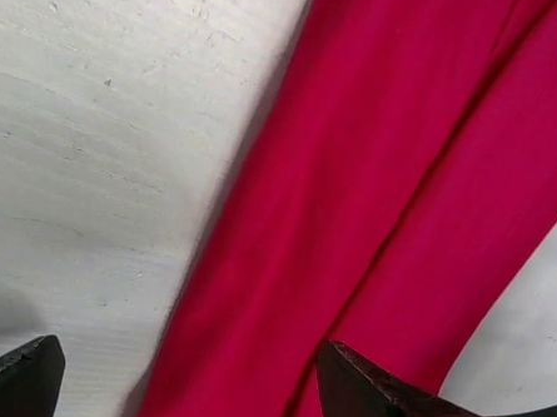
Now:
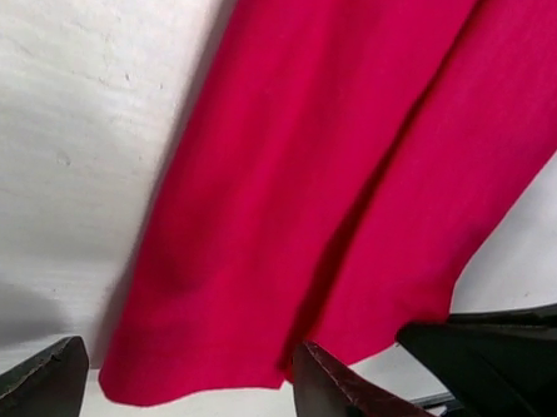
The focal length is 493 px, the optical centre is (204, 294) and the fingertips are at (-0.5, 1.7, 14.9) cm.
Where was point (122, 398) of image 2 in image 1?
out of view
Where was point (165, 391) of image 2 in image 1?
out of view
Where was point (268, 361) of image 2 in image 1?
out of view
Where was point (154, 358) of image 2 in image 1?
out of view
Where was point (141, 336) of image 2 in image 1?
out of view
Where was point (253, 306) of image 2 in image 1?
[248, 405]
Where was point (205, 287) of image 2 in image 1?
[212, 382]
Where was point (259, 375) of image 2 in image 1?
out of view
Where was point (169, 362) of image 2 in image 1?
out of view
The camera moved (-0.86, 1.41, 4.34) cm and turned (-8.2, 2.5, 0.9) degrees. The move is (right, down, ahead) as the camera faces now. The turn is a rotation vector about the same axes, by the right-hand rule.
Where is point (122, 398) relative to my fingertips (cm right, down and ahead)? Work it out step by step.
Match in image 1: out of view, so can't triangulate
Estimated depth ≈ 17.0 cm
Right of the camera = (x − centre x) × depth / focal length = (122 − 204) × 17.0 / 493 = -2.8 cm
Down from the camera = (y − centre y) × depth / focal length = (398 − 294) × 17.0 / 493 = 3.6 cm
From the fingertips = (right, down, depth) − fingertips = (-2.8, 3.6, 17.0) − (-0.5, 1.7, 14.9) = (-2.3, 1.9, 2.1) cm
Between the fingers? no
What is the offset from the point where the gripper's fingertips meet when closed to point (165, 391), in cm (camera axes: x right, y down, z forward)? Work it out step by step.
Match in image 1: out of view, so can't triangulate
Estimated depth ≈ 17.9 cm
Right of the camera = (x − centre x) × depth / focal length = (165 − 204) × 17.9 / 493 = -1.4 cm
Down from the camera = (y − centre y) × depth / focal length = (391 − 294) × 17.9 / 493 = 3.5 cm
From the fingertips = (right, down, depth) − fingertips = (-1.4, 3.5, 17.9) − (-0.5, 1.7, 14.9) = (-0.9, 1.8, 3.0) cm
Between the fingers? no
